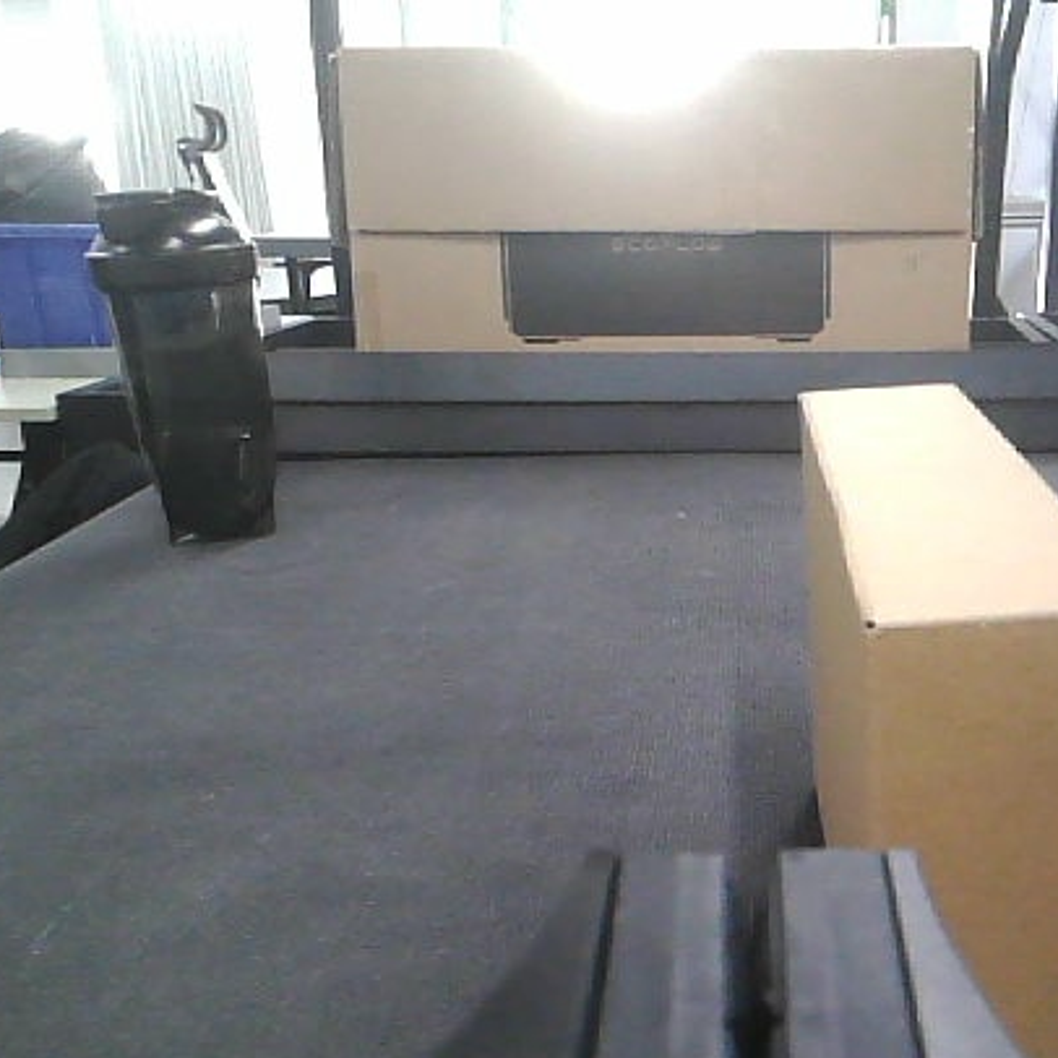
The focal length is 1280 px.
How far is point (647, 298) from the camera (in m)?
0.970
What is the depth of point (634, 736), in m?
0.518
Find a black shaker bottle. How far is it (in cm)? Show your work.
Pixel: (173, 267)
Edge pixels: (165, 190), (201, 537)
Size in pixels = sqrt((201 - 165)^2 + (537 - 190)^2) = 349 px
Real size ≈ 20.1 cm
Distance from the camera = focal length * real size / size in pixels = 1280 * 20.1 / 349 = 73.7 cm
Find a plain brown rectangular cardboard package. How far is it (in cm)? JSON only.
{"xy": [991, 650], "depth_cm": 22.8}
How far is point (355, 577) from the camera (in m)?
0.718
